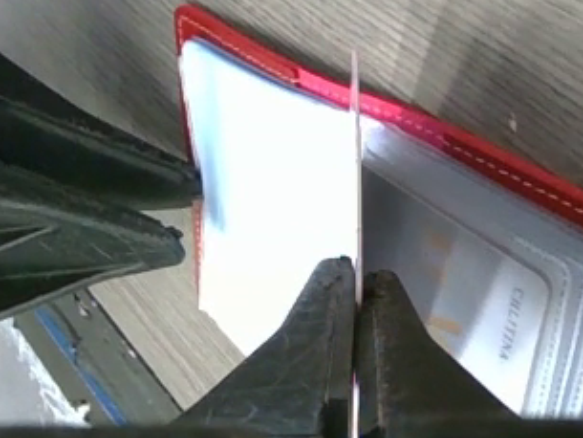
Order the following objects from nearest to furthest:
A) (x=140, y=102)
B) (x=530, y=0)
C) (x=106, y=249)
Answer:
(x=530, y=0)
(x=106, y=249)
(x=140, y=102)

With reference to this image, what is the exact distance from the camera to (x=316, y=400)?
8.7 cm

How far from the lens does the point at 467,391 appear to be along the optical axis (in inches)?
3.47

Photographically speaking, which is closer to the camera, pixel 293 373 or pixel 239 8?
pixel 293 373

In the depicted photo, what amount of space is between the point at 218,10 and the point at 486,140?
94 mm

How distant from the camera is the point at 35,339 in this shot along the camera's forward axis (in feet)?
1.561

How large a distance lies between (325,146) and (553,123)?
5.9cm

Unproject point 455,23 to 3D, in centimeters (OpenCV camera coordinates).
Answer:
(3.3, -3.8, 15.9)

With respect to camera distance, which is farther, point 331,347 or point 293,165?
point 293,165

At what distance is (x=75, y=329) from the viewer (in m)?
0.432

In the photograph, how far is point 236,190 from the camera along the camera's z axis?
0.756 ft

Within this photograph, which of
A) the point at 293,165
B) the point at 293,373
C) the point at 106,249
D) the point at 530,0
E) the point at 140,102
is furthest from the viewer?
the point at 140,102

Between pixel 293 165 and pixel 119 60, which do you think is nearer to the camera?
pixel 293 165

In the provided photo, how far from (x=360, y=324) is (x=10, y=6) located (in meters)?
0.280

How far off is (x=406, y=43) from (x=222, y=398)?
10.5 cm

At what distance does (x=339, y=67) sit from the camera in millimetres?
192

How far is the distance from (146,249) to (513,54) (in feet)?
0.417

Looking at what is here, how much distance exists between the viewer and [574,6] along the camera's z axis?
136 mm

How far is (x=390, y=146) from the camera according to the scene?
17.9 centimetres

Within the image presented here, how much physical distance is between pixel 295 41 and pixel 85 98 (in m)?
0.138

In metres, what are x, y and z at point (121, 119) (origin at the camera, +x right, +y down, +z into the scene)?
(-0.059, -0.035, 0.298)

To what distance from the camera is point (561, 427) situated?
3.4 cm

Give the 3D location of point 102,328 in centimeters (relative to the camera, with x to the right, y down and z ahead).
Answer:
(-8.5, 5.0, 39.4)
